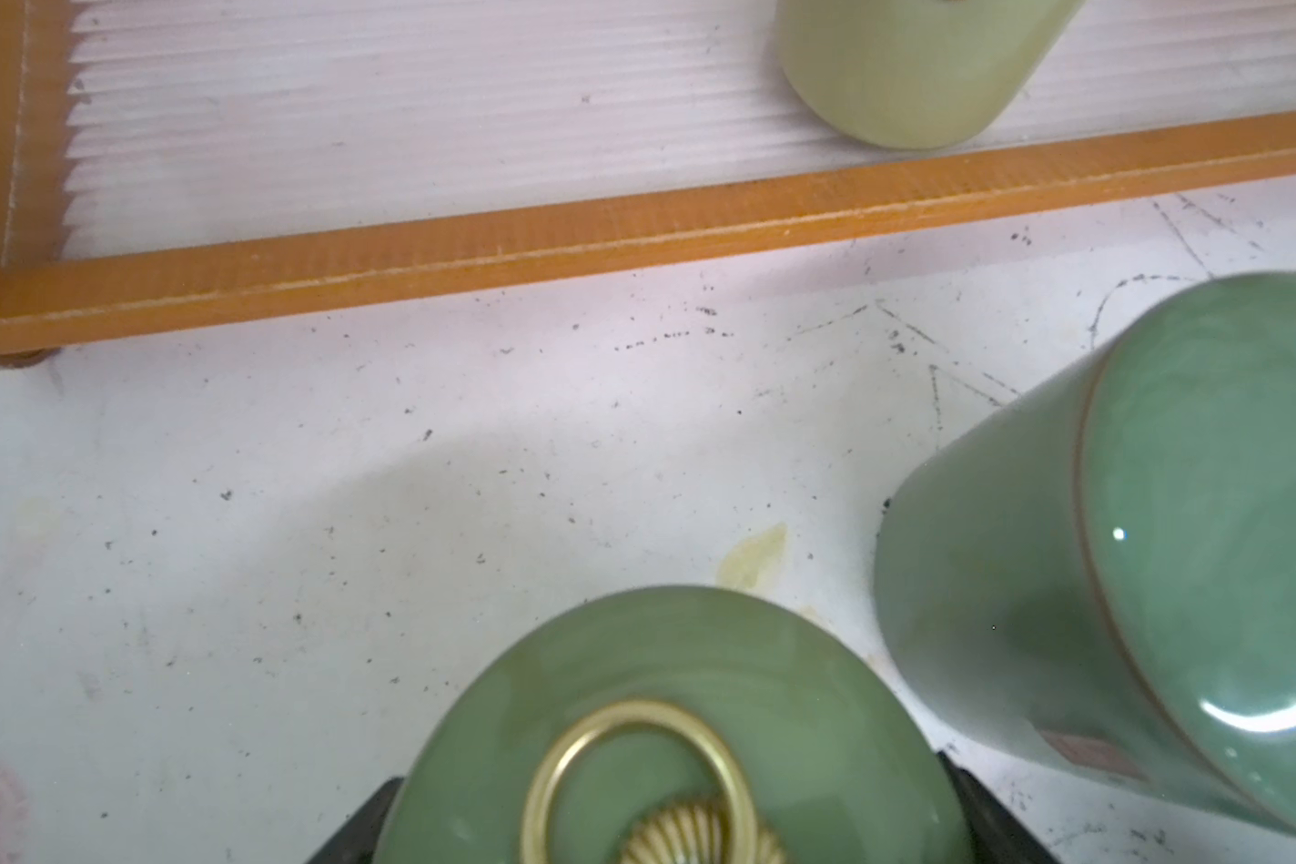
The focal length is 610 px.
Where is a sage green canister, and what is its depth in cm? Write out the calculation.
Position in the image: (677, 798)
Edges: (394, 805), (959, 805)
Apparent size = 959 - 394 = 565 px
True size ~ 7.2 cm
Distance from the camera = focal length * true size / apparent size = 610 * 7.2 / 565 = 7.8 cm
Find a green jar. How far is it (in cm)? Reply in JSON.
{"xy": [919, 20], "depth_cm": 14.4}
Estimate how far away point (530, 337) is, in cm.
17.5
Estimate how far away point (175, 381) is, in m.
0.162
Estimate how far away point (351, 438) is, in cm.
16.3
